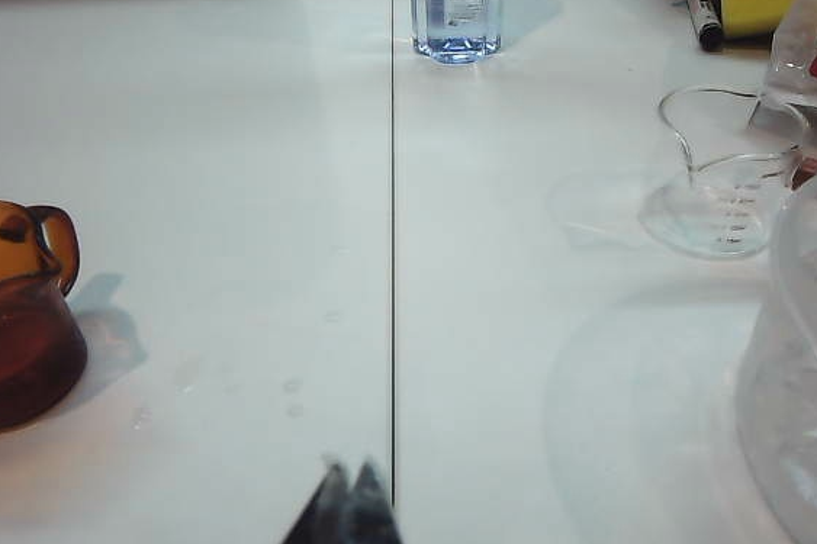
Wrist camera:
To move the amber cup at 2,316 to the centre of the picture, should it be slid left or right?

Right.

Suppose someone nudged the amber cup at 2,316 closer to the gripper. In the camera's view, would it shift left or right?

Right.

